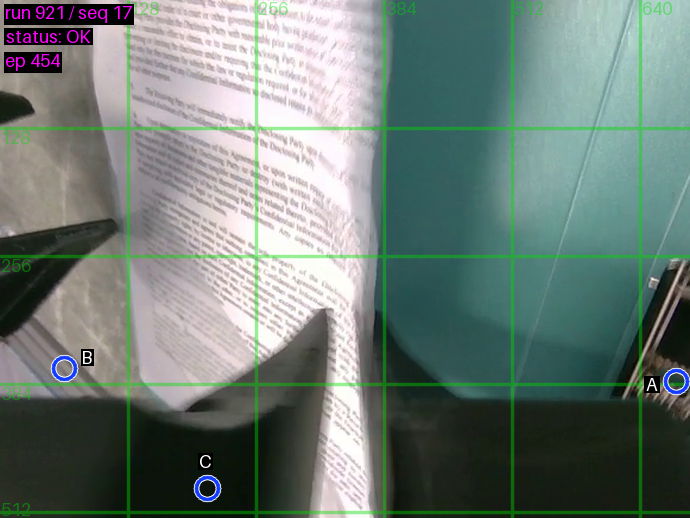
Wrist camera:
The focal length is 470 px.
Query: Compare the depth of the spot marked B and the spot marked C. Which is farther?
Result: the spot marked B
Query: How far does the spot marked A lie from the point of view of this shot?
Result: 4.0 inches
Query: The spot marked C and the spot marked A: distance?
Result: 4.1 inches
